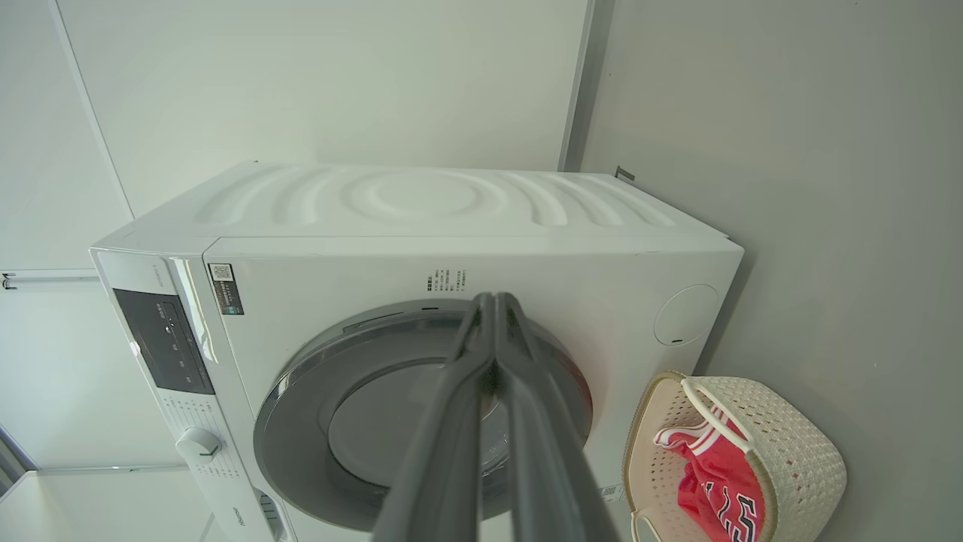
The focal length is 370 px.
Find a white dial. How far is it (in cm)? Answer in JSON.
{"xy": [198, 445], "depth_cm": 49.3}
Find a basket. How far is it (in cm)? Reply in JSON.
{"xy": [794, 458], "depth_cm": 37.6}
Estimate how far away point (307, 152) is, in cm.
89.4
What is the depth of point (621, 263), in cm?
46.1
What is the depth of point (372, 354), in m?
0.439
